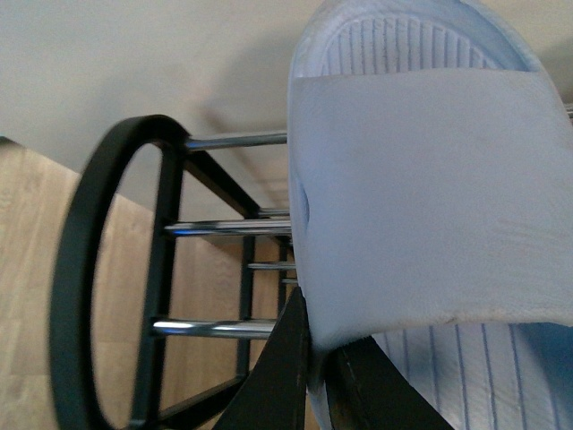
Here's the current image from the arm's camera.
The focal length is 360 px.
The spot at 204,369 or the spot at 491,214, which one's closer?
spot at 491,214
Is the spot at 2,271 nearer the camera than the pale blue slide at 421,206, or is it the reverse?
pale blue slide at 421,206
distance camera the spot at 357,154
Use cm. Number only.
8.7
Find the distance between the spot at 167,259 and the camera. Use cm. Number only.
20.2
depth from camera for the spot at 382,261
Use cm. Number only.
7.3
